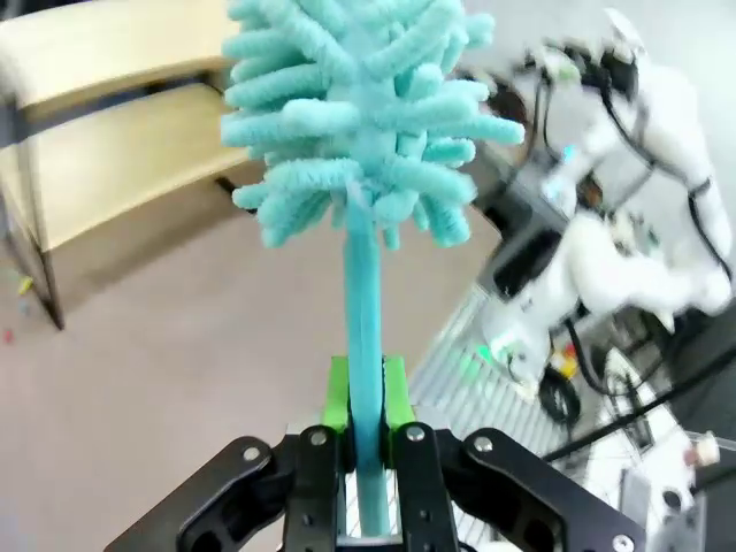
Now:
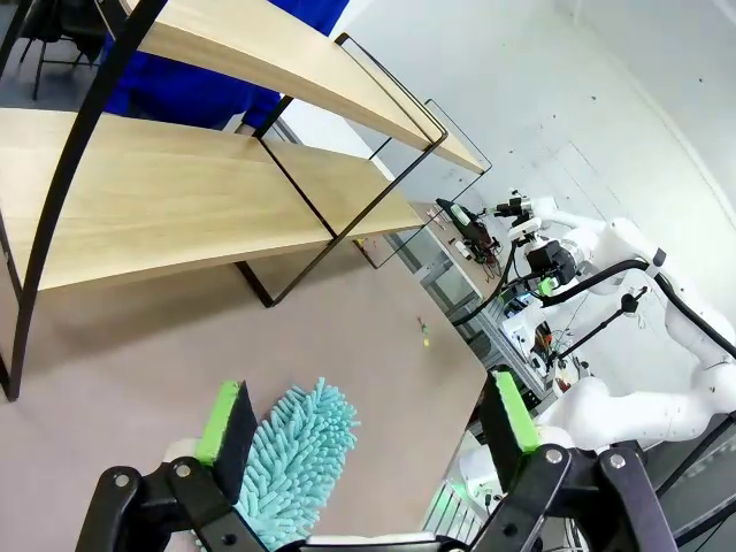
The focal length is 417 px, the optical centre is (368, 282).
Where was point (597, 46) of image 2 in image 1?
out of view
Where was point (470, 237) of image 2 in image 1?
[498, 106]
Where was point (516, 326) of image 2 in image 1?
[555, 187]
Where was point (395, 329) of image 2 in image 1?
hidden
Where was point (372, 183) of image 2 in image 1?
hidden
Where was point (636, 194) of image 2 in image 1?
[667, 41]
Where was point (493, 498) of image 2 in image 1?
[516, 357]
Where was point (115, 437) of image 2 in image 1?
[134, 336]
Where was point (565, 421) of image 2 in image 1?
[570, 274]
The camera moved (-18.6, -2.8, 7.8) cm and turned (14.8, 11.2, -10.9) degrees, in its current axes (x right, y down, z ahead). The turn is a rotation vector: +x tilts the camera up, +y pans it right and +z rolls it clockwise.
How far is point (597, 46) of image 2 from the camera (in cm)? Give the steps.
Same point in image 1: out of view, so can't triangulate
Depth by eye ≈ 277.5 cm
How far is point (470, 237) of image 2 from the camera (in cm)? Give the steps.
Same point in image 1: (498, 106)
Lens distortion: too large to triangulate
Depth by eye ≈ 240.4 cm
